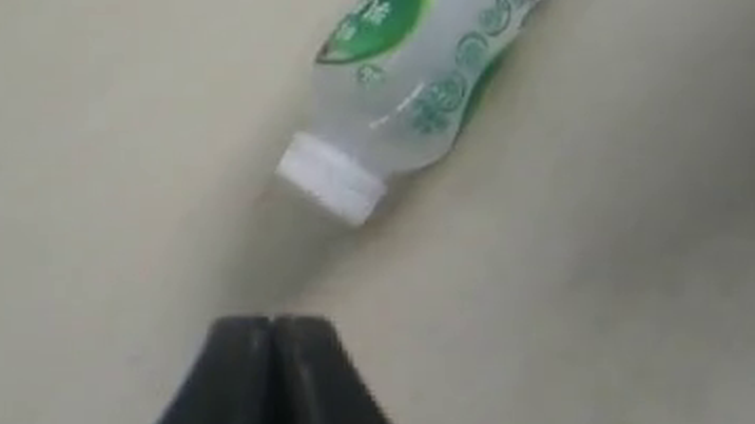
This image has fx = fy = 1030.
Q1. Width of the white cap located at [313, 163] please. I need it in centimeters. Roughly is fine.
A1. Approximately 2 cm

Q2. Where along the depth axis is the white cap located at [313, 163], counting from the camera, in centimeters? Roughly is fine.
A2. Approximately 39 cm

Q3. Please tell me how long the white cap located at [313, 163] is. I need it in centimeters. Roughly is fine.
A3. Approximately 4 cm

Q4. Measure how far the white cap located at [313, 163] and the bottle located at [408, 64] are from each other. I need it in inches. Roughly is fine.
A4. Approximately 2 in

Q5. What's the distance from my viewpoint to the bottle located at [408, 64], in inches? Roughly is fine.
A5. Approximately 15 in

